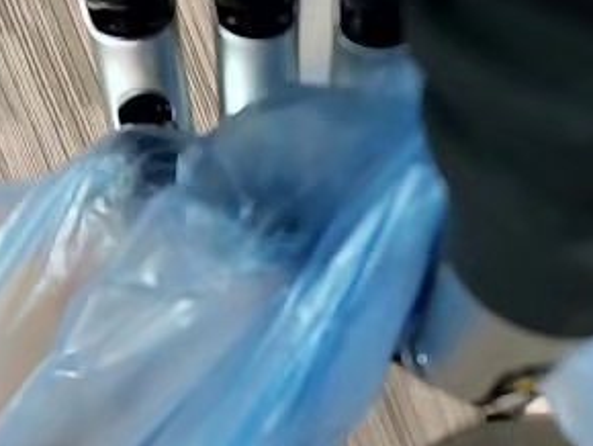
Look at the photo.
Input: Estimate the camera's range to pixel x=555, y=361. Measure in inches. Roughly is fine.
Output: Roughly 4 in.
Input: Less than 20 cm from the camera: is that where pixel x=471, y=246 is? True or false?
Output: true
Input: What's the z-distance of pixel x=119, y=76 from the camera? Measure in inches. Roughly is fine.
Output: That's 6 in.
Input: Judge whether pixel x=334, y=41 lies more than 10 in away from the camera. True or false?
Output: false
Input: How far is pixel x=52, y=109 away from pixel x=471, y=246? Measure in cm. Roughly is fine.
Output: Best guess: 64 cm.
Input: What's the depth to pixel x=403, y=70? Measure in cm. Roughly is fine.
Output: 12 cm, roughly.
